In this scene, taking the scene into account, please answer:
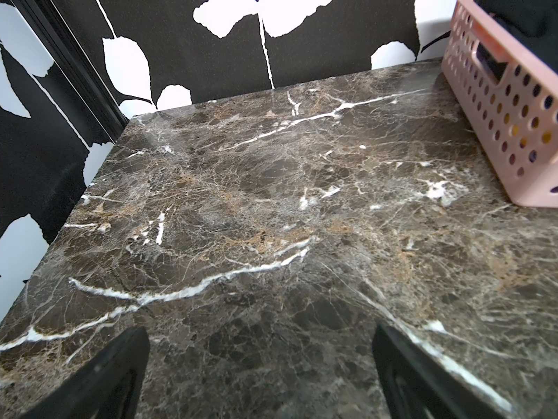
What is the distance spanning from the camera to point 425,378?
73 mm

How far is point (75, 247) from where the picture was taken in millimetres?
230

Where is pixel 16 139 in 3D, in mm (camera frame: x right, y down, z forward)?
(-318, -79, 255)

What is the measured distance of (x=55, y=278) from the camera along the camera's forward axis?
20.9 cm

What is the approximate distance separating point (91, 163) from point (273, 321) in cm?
38.2

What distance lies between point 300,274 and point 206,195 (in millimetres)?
133

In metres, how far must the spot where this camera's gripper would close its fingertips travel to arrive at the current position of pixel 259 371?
0.07

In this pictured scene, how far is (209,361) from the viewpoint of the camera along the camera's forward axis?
0.513ft

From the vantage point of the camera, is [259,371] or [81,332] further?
[81,332]

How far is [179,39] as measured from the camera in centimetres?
33.4

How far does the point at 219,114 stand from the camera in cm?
35.8

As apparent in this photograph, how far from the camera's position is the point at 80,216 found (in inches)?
10.17

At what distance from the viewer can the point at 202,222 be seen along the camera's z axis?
23.0cm

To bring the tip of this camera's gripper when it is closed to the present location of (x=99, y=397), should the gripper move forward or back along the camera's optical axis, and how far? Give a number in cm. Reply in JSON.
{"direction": "back", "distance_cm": 3.1}

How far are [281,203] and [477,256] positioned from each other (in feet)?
0.50

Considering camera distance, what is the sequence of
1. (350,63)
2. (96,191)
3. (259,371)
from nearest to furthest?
1. (259,371)
2. (96,191)
3. (350,63)

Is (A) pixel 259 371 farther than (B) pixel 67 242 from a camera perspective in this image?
No

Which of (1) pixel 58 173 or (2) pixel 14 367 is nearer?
(2) pixel 14 367

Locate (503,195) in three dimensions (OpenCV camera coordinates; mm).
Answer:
(184, -11, 210)

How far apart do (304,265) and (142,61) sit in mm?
385

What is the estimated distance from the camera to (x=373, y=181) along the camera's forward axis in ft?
0.78

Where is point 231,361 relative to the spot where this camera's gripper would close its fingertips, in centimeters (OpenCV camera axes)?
(-2.4, 4.5, 5.9)

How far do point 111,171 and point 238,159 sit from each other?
0.603ft

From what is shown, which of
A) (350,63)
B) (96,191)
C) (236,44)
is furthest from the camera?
(350,63)

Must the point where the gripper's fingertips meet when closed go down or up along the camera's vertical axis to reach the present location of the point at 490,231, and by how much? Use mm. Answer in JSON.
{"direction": "up", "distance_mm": 33}

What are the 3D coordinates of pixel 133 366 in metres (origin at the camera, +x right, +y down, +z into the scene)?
(-0.053, 0.053, 0.082)

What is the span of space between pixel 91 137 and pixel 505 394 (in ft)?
1.72
